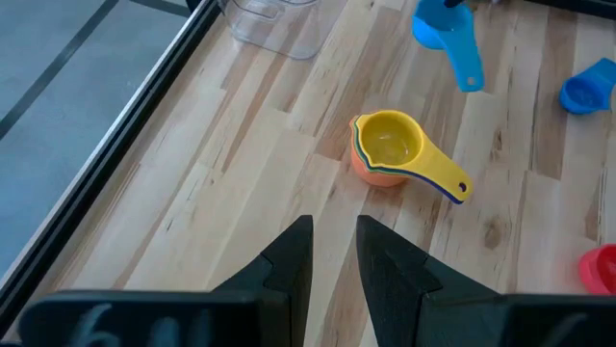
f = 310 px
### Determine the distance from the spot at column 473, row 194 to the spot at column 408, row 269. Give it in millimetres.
Around 367 millimetres, point to point.

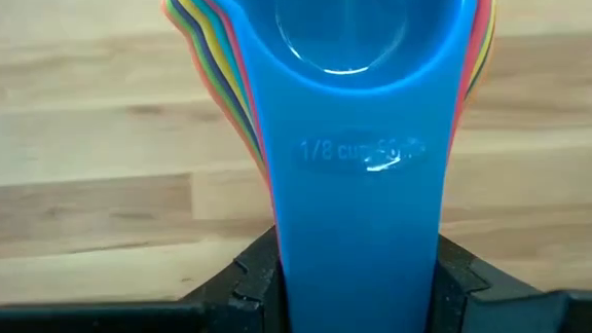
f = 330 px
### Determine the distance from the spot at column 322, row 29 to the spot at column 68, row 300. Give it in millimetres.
Around 230 millimetres, point to point.

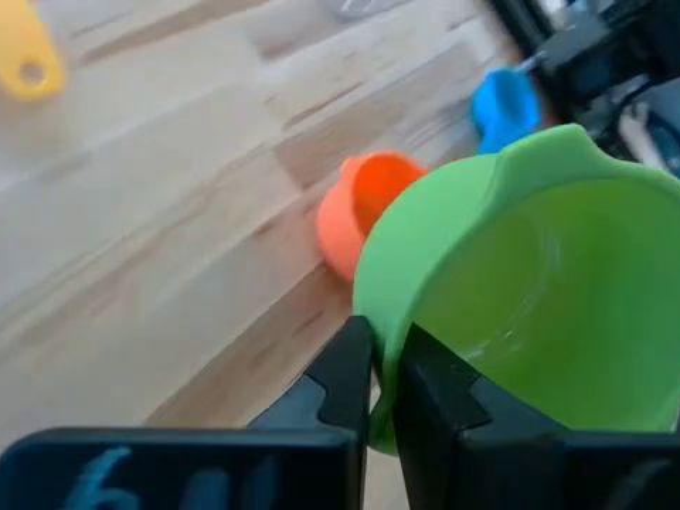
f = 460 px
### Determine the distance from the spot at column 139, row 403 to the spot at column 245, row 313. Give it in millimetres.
Around 76 millimetres, point to point.

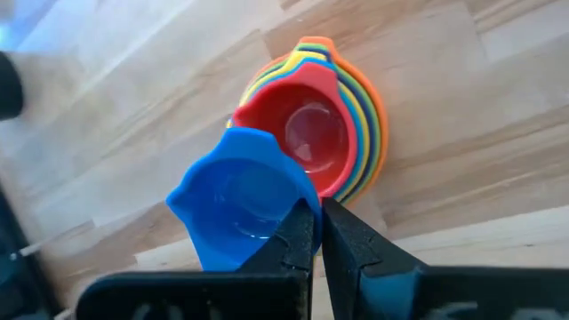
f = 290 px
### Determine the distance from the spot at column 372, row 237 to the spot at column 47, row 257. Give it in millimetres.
Around 516 millimetres, point to point.

